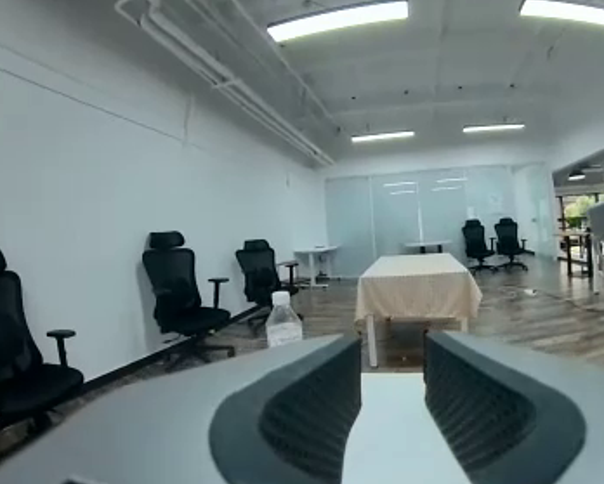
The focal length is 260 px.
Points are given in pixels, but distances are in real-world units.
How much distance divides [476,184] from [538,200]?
153.9 cm

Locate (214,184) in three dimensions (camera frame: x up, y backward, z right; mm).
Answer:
(671, -3268, -1092)

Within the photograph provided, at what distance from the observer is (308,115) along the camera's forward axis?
481.8 centimetres

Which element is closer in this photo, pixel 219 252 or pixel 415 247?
pixel 219 252

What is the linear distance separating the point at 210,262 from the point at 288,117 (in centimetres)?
295.7

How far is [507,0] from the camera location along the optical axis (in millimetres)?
1495

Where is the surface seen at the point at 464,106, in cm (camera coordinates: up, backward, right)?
(274.9, -406.2, 312.9)

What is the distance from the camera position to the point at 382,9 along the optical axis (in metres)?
1.451

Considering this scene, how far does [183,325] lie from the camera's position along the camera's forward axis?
2.195 m

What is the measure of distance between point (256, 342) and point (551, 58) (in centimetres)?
570.0

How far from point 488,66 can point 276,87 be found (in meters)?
3.510

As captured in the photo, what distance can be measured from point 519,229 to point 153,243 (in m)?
6.270

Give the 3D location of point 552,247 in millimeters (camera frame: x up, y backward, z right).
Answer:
(-302, -3721, 5016)

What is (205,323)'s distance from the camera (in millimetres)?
2257

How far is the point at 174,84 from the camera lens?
2.562 metres

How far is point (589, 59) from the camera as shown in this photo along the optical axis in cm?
172.9

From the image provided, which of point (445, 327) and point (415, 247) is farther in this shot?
point (415, 247)

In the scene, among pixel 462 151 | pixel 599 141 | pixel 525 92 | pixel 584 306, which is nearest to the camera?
pixel 584 306

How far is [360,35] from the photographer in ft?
8.768

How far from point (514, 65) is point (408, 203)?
3.438 m

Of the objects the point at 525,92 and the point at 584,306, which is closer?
the point at 584,306

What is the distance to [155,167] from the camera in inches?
98.74

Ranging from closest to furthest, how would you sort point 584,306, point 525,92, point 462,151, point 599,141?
point 584,306, point 599,141, point 525,92, point 462,151
